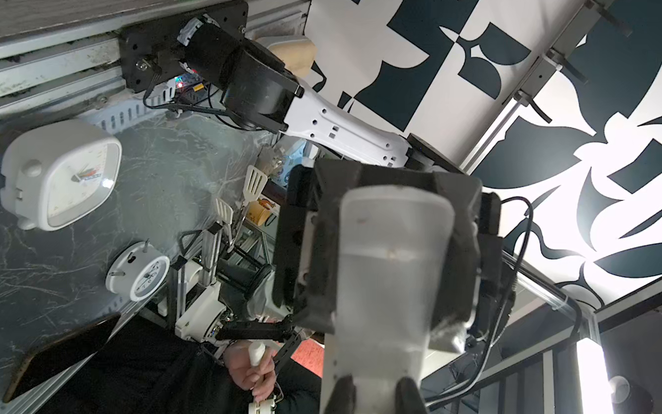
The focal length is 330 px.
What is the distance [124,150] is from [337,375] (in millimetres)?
464

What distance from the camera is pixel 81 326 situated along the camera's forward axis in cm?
60.1

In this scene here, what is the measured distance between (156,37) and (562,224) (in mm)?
781

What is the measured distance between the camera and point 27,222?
1.123 ft

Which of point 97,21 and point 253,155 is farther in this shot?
point 253,155

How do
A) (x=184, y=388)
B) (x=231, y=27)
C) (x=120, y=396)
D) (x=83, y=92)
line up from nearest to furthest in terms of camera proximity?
1. (x=83, y=92)
2. (x=231, y=27)
3. (x=120, y=396)
4. (x=184, y=388)

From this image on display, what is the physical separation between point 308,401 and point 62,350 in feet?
2.178

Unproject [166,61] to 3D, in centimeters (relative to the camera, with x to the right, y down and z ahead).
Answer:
(-18.8, -15.9, 41.9)

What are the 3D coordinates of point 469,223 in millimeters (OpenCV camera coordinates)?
(36, 4, 81)

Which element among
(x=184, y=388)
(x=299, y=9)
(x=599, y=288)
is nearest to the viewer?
(x=299, y=9)

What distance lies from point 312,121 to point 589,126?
1.667 feet

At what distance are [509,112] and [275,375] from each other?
0.867 m

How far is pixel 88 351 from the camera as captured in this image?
0.646 m

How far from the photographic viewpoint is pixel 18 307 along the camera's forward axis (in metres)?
0.457

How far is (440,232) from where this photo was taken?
7.6 cm

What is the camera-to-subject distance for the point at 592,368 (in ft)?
2.080

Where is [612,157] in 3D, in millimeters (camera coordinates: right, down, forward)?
(526, -87, 560)

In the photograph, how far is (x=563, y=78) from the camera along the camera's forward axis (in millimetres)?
532

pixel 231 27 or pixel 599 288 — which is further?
pixel 599 288

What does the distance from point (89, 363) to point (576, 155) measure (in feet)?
3.724

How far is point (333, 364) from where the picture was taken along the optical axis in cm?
9.2

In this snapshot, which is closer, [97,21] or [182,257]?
[97,21]

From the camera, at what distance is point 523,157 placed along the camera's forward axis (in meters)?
0.637
